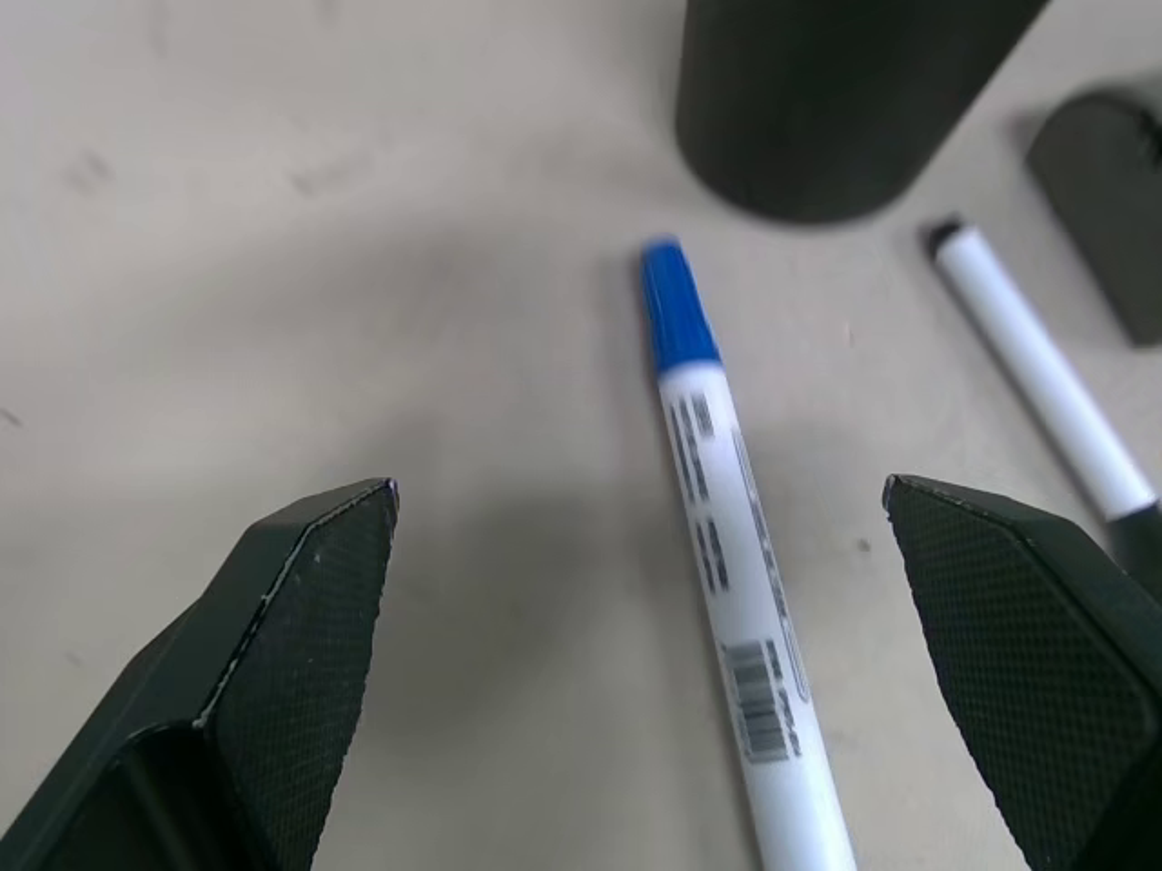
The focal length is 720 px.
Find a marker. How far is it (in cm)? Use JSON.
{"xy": [801, 830], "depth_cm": 11.0}
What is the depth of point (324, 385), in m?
0.147
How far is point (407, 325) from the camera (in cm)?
15.4
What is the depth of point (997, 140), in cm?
17.2
